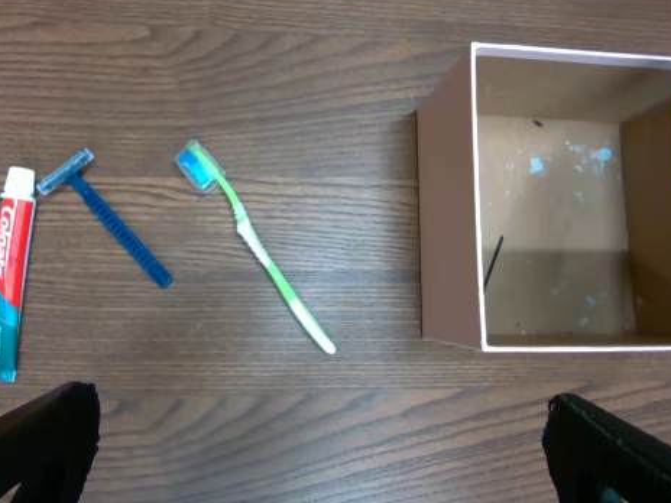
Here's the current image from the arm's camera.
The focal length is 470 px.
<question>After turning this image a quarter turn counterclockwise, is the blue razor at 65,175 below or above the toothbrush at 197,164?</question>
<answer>below</answer>
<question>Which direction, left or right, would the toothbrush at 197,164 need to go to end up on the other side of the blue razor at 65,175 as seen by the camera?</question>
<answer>left</answer>
